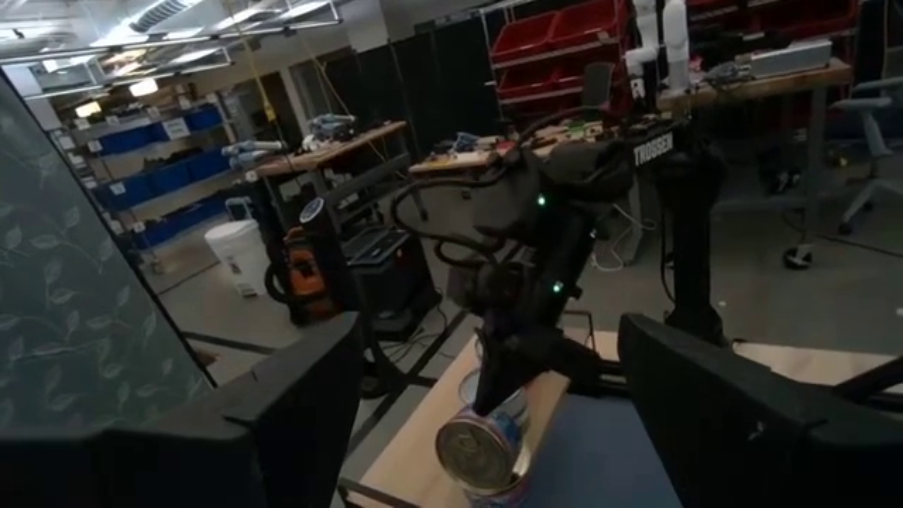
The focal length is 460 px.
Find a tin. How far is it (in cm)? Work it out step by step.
Pixel: (477, 439)
Edges: (436, 446), (519, 456)
Apparent size = sqrt((519 - 436)^2 + (456 - 446)^2) = 84 px
Real size: about 8.9 cm
Depth = focal length * real size / apparent size = 460 * 8.9 / 84 = 48.7 cm
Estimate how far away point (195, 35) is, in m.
5.358
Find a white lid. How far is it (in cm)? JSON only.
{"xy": [230, 230], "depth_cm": 354.8}
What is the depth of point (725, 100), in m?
2.214
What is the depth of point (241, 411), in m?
0.062
